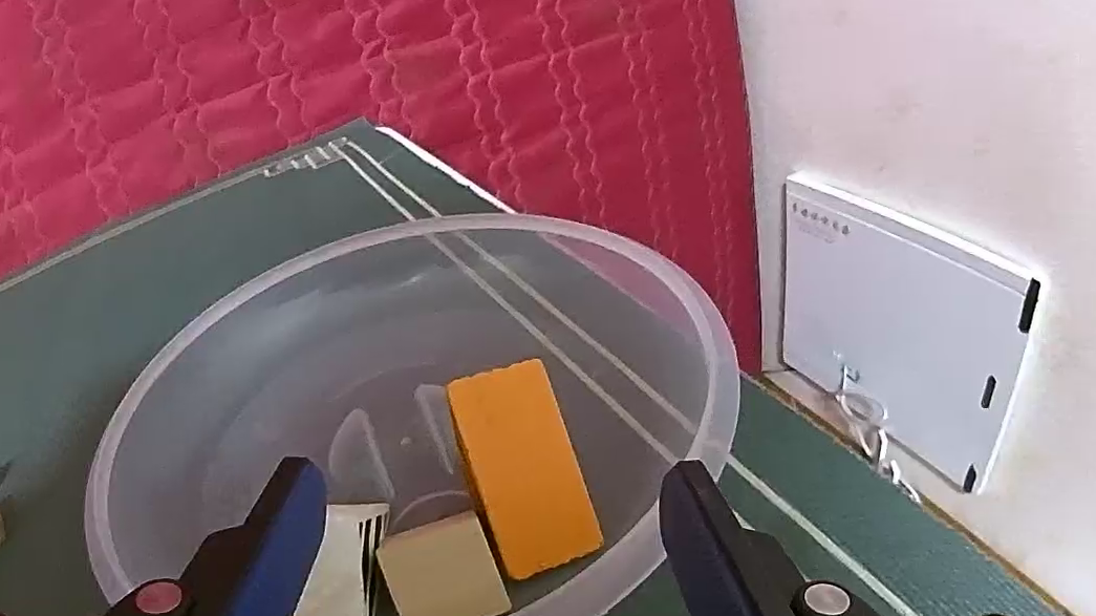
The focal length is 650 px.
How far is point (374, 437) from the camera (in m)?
0.233
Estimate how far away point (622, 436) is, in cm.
21.2
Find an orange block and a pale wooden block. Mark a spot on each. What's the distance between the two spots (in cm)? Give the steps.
Orange block: pixel (513, 439), depth ≈ 17.9 cm
Pale wooden block: pixel (443, 576), depth ≈ 16.1 cm
Difference across the image ≈ 3.9 cm
Depth difference = 17.9 - 16.1 = 1.8 cm
Straight-line distance = √(difference across the image² + depth difference²) = √(3.9² + 1.8²) = 4.3 cm
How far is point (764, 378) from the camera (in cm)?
103.9
